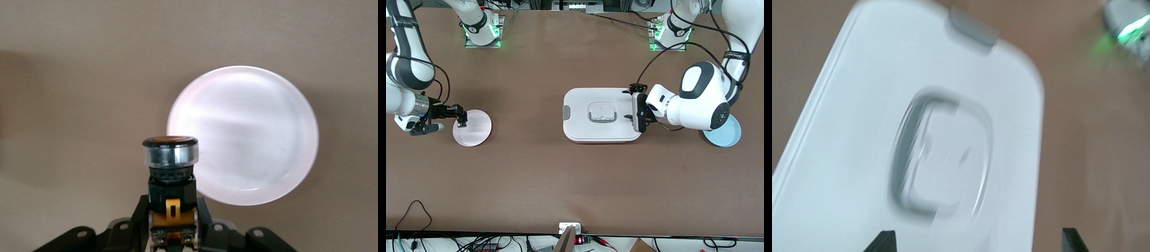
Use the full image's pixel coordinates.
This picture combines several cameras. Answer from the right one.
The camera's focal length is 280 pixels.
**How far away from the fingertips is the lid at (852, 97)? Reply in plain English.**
The distance from the fingertips to the lid at (852, 97) is 164 mm.

